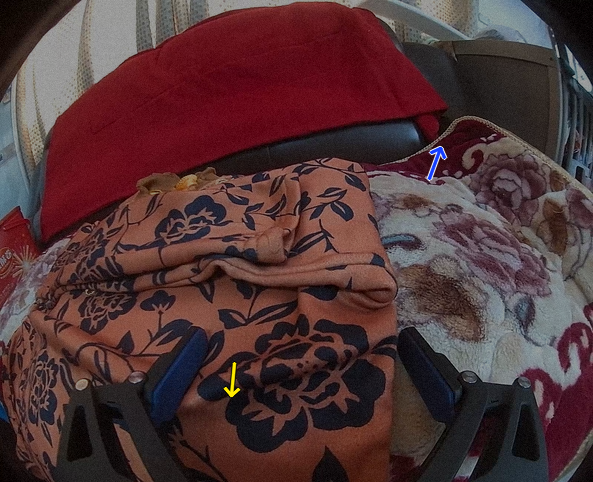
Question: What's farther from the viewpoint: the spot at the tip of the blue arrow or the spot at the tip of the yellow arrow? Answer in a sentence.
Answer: Measured from the camera, the farther of the spot at the tip of the blue arrow and the spot at the tip of the yellow arrow is the spot at the tip of the blue arrow.

